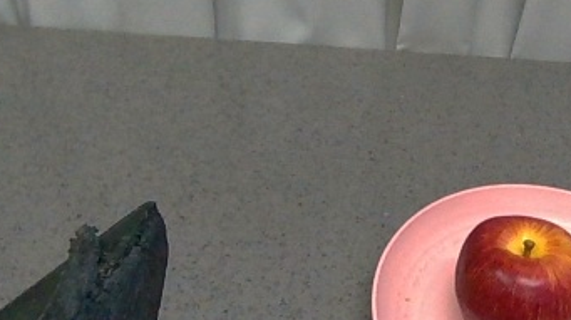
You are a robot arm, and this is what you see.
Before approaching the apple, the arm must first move 7 cm to the right and 20 cm down.
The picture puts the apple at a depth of 37 cm.
